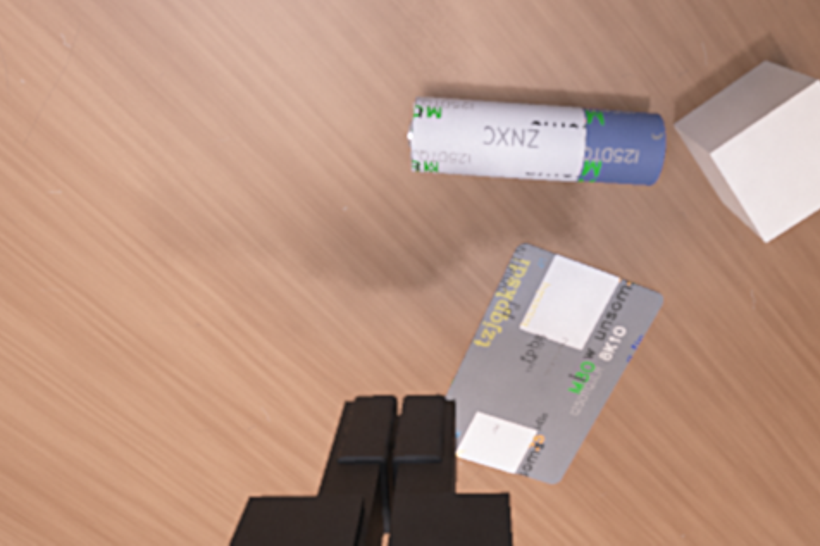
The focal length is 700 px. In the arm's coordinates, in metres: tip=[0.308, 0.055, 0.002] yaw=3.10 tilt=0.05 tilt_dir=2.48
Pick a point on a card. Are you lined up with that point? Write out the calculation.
Card: at (545, 362)
Going straight down, the gripper lands at: (413, 298)
Gap right in the picture ≈ 0.044 m
Gap up in the picture ≈ -0.025 m
Picture right, in the arm's axes = (cos(yaw), sin(yaw)) = (cos(3.10), sin(3.10)) = (-0.999, 0.042)
Picture up, in the arm's axes = (-sin(yaw), cos(yaw)) = (-0.042, -0.999)
Move = gap right * picture right + gap up * picture up = 0.044 * (-0.999, 0.042) + (-0.025) * (-0.042, -0.999) = (-0.043, 0.027) m
Goal = tip + move = (0.308, 0.055) + (-0.043, 0.027) = (0.265, 0.082) m
Distance to move = sqrt((-0.043)^2 + 0.027^2) = 0.051 m
Lined up (within 0.02 m)? 0.051 >= 0.02, so no
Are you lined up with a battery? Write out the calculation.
Battery: at (536, 142)
Going straight down, the gripper lands at: (413, 298)
Gap right in the picture ≈ 0.037 m
Gap up in the picture ≈ 0.058 m
Picture right, in the arm's axes = (cos(yaw), sin(yaw)) = (cos(3.10), sin(3.10)) = (-0.999, 0.042)
Picture up, in the arm's axes = (-sin(yaw), cos(yaw)) = (-0.042, -0.999)
Move = gap right * picture right + gap up * picture up = 0.037 * (-0.999, 0.042) + 0.058 * (-0.042, -0.999) = (-0.039, -0.056) m
Goal = tip + move = (0.308, 0.055) + (-0.039, -0.056) = (0.269, -0.001) m
Distance to move = sqrt((-0.039)^2 + (-0.056)^2) = 0.068 m
Lined up (within 0.02 m)? 0.068 >= 0.02, so no
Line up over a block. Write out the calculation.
Block: at (772, 148)
Going straight down, the gripper lands at: (413, 298)
Gap right in the picture ≈ 0.098 m
Gap up in the picture ≈ 0.057 m
Picture right, in the arm's axes = (cos(yaw), sin(yaw)) = (cos(3.10), sin(3.10)) = (-0.999, 0.042)
Picture up, in the arm's axes = (-sin(yaw), cos(yaw)) = (-0.042, -0.999)
Move = gap right * picture right + gap up * picture up = 0.098 * (-0.999, 0.042) + 0.057 * (-0.042, -0.999) = (-0.100, -0.053) m
Goal = tip + move = (0.308, 0.055) + (-0.100, -0.053) = (0.208, 0.002) m
Distance to move = sqrt((-0.100)^2 + (-0.053)^2) = 0.113 m
Lined up before the move (within 0.02 m)? 0.113 >= 0.02, so no
